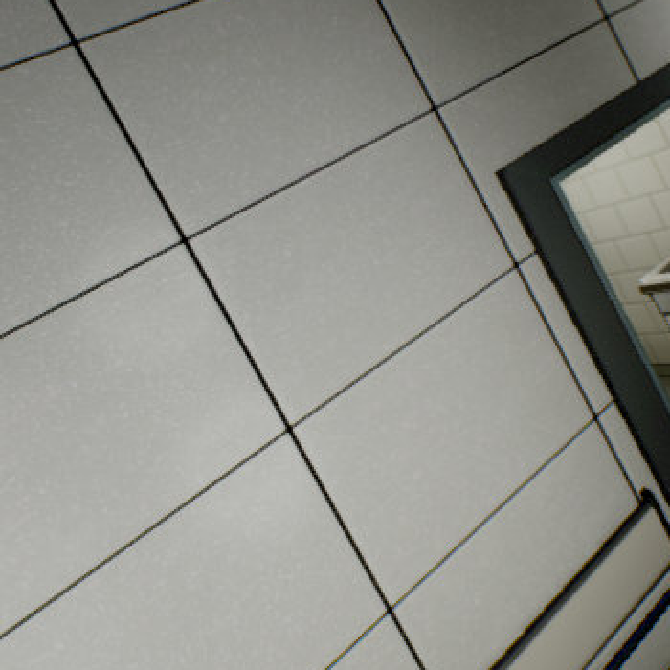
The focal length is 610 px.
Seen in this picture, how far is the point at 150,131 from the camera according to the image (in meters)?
1.28

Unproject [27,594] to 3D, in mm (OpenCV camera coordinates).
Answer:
(-583, 486, 1129)

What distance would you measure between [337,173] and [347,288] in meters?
0.29

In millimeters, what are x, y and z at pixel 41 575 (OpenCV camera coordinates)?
(-564, 455, 1142)

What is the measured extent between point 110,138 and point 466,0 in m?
1.14

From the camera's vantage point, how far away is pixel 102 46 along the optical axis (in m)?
1.24

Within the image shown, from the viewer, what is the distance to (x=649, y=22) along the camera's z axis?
2.15m

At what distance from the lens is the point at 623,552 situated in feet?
6.02

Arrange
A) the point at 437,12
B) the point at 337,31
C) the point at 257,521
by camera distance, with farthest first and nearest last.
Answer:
the point at 437,12 > the point at 337,31 > the point at 257,521

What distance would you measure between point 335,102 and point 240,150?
1.00ft

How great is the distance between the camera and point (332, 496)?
146 centimetres

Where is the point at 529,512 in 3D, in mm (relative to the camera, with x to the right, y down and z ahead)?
(488, 451, 1745)

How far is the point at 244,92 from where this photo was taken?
1401mm

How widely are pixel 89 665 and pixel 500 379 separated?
1.18m

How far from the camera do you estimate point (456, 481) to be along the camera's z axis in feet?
5.37

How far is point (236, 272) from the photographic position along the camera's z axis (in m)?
1.37

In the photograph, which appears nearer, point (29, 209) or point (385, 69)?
point (29, 209)

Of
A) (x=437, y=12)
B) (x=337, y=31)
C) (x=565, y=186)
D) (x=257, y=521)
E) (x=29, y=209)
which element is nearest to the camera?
(x=29, y=209)

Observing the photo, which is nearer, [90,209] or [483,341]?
[90,209]

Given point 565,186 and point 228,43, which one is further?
point 565,186

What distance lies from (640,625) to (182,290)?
4.97ft

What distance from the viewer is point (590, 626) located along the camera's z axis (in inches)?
69.2

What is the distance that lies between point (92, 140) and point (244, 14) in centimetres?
51
